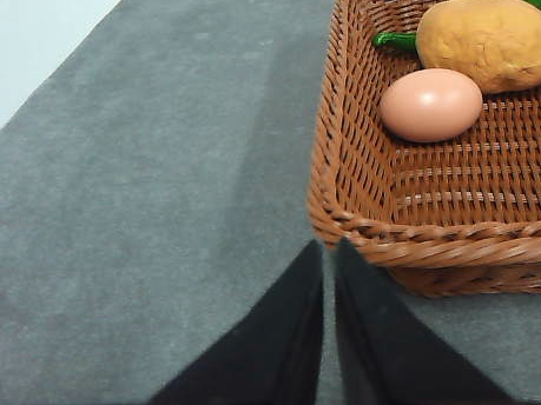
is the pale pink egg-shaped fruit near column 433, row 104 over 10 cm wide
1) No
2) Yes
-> 1
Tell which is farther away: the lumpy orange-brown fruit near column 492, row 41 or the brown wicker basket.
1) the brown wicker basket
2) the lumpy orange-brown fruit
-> 2
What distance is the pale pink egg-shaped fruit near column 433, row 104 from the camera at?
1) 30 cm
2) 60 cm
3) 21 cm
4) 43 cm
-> 1
